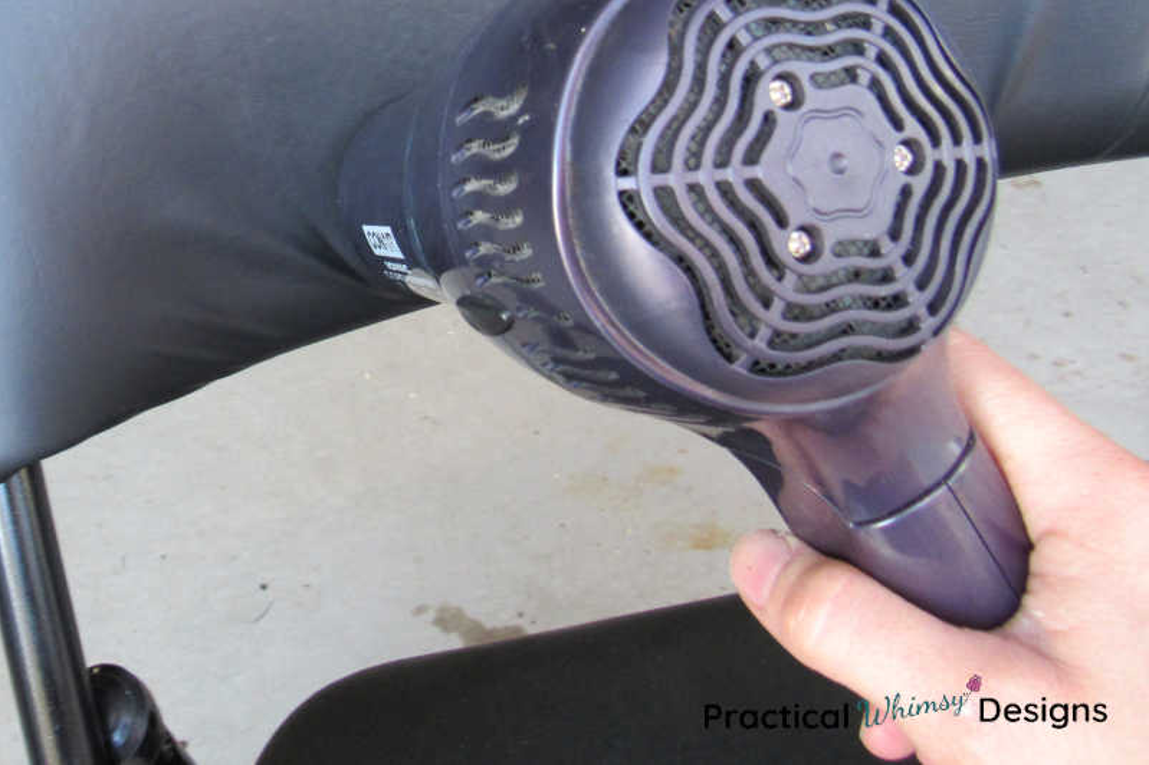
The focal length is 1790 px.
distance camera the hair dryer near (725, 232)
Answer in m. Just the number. 0.408
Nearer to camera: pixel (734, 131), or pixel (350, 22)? pixel (734, 131)
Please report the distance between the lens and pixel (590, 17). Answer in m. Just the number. 0.429
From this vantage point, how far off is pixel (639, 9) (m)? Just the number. 0.422
